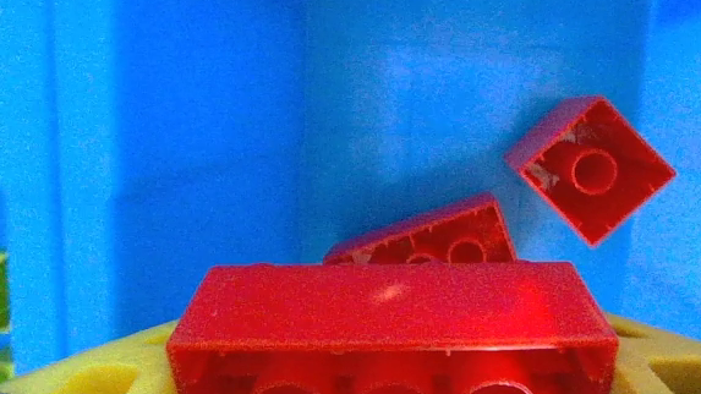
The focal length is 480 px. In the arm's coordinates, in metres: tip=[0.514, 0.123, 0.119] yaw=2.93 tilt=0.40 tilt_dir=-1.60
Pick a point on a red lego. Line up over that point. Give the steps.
Red lego: pixel (585, 160)
Going straight down, the gripper lands at: (393, 340)
Gap right in the picture ≈ 0.056 m
Gap up in the picture ≈ 0.030 m
Picture right, in the arm's axes = (cos(yaw), sin(yaw)) = (cos(2.93), sin(2.93)) = (-0.978, 0.210)
Picture up, in the arm's axes = (-sin(yaw), cos(yaw)) = (-0.210, -0.978)
Move = gap right * picture right + gap up * picture up = 0.056 * (-0.978, 0.210) + 0.030 * (-0.210, -0.978) = (-0.061, -0.018) m
New position = tip + move = (0.514, 0.123) + (-0.061, -0.018) = (0.453, 0.105) m
Distance to move = sqrt((-0.061)^2 + (-0.018)^2) = 0.064 m
Lined up before the move (within 0.02 m)? 0.064 >= 0.02, so no
